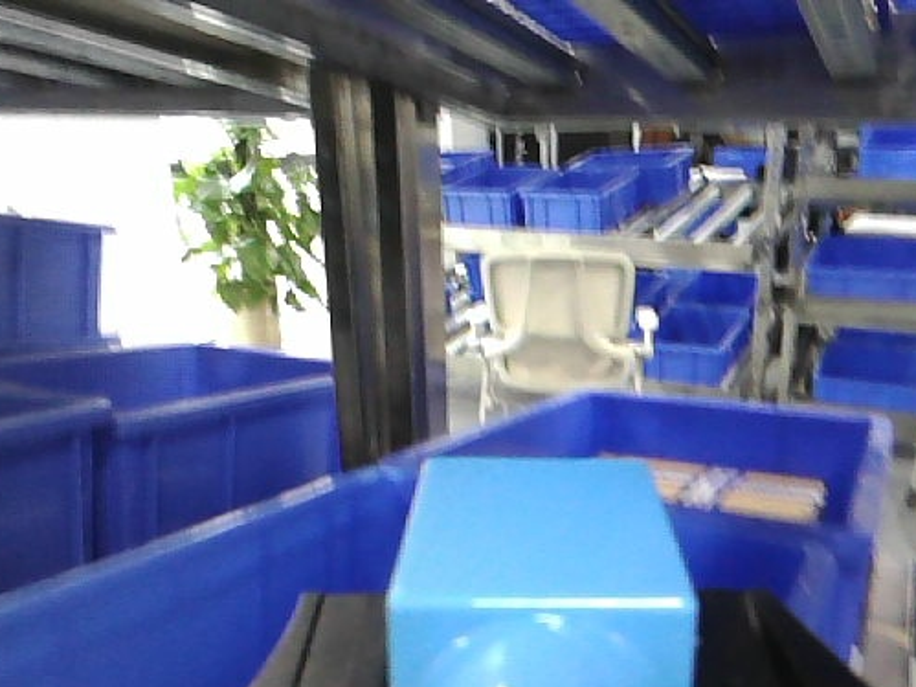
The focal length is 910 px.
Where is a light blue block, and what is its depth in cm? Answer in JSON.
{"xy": [544, 605], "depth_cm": 8.9}
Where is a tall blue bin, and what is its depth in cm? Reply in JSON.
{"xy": [213, 430], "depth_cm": 83.6}
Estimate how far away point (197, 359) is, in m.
1.213
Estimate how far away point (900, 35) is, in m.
0.791
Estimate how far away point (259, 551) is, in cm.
51.9
